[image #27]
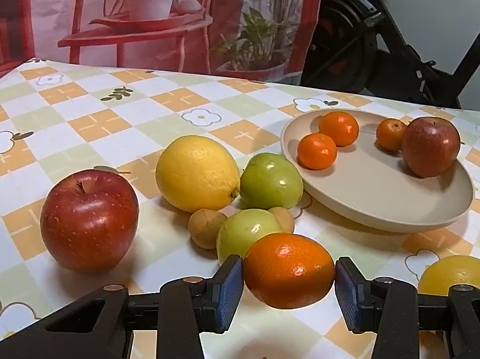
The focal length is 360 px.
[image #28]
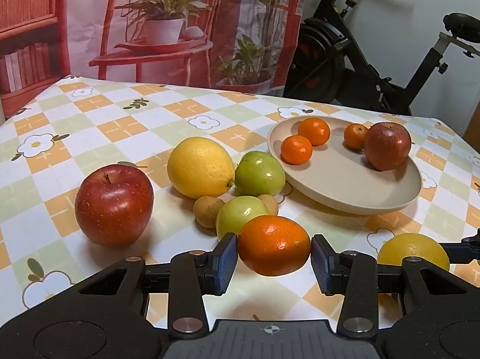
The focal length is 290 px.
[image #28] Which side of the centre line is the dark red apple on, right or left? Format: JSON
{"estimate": "left"}

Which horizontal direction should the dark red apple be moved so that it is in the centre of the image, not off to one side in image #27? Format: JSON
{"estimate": "right"}

